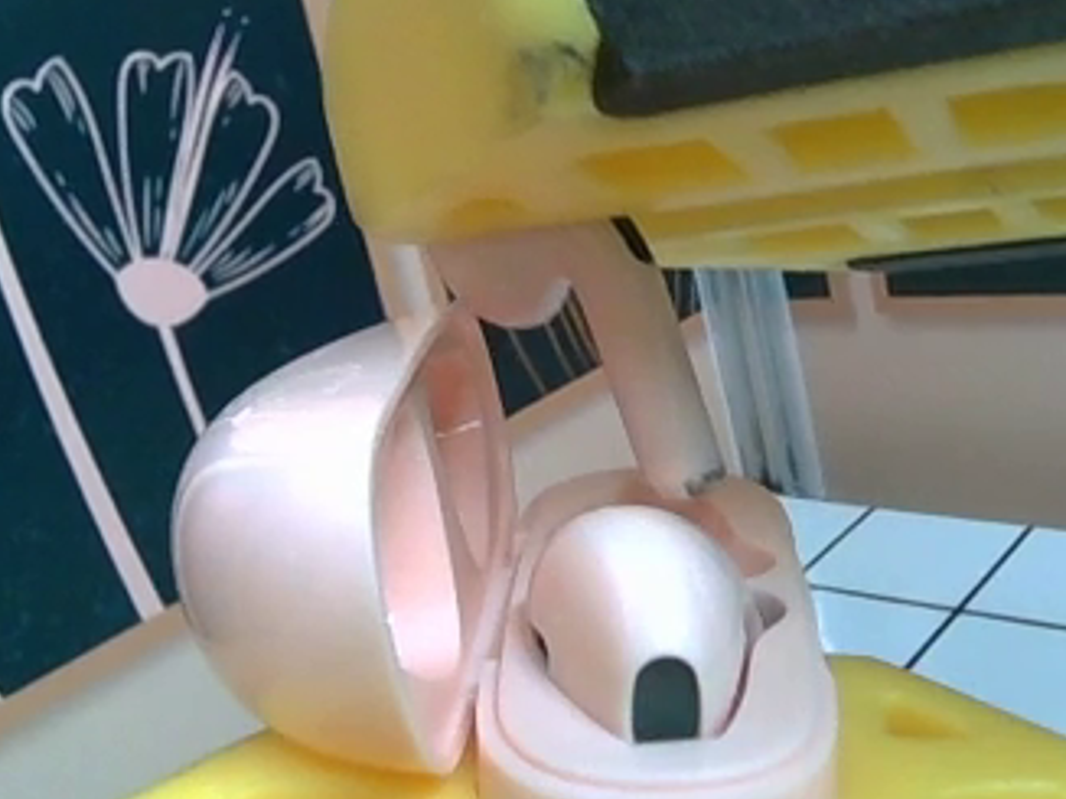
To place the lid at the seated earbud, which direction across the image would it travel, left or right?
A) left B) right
B

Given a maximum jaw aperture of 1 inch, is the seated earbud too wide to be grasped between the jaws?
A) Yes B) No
B

